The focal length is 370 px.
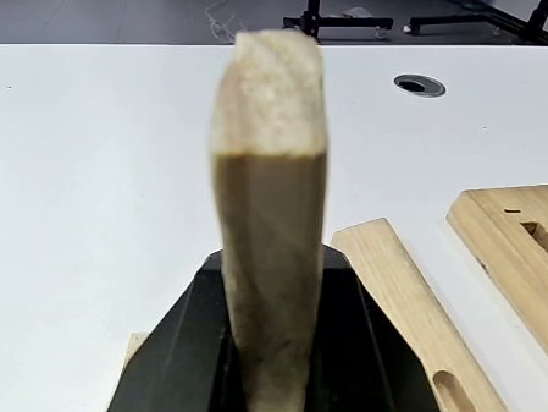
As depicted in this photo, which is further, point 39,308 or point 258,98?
point 39,308

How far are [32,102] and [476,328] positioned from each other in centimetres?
40.8

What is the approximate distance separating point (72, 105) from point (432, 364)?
36.5 centimetres

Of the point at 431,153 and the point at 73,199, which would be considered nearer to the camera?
the point at 73,199

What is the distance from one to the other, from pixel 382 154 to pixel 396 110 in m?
0.090

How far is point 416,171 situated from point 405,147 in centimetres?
3.7

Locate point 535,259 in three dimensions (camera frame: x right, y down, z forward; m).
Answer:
(0.145, 0.030, 0.201)

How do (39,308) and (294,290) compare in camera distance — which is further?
(39,308)

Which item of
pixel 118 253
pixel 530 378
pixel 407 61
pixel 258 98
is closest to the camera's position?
pixel 258 98

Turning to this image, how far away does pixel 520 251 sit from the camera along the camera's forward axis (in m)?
0.205

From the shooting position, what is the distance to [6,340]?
18.3 centimetres

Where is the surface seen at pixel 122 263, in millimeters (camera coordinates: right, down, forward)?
(-90, 34, 222)

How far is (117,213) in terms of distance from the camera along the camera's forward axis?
0.828 ft

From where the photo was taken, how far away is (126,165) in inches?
11.51

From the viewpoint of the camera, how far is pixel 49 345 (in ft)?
0.597

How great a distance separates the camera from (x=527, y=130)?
0.369 meters

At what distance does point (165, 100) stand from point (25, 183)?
0.152 m

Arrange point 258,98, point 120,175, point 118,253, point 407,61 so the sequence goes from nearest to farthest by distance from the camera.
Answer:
point 258,98 < point 118,253 < point 120,175 < point 407,61

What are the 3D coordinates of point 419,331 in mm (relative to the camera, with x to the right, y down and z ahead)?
(68, 59, 170)

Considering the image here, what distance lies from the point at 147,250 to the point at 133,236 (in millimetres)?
15

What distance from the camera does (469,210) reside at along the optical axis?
238 mm

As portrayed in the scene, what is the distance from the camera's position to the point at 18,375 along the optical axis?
0.171 m

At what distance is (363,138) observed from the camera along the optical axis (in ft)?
1.119
